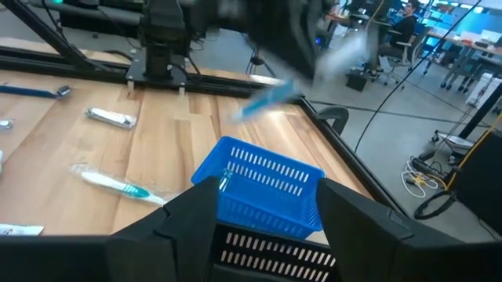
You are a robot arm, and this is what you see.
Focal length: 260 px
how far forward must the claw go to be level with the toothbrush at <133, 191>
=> 17.5 cm in the pointing direction.
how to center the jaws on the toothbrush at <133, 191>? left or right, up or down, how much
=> It needs 15.2 cm to the left and 11.1 cm down.
